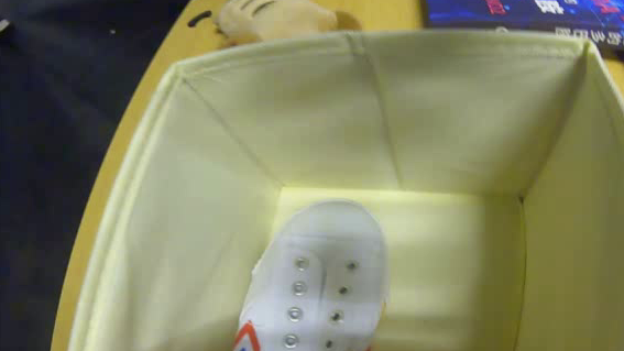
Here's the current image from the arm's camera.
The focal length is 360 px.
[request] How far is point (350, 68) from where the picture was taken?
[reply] 5.8 inches
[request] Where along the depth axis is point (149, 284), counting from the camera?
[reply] 5.3 inches
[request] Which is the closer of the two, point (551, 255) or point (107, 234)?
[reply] point (107, 234)
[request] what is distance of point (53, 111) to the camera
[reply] 26.0 inches
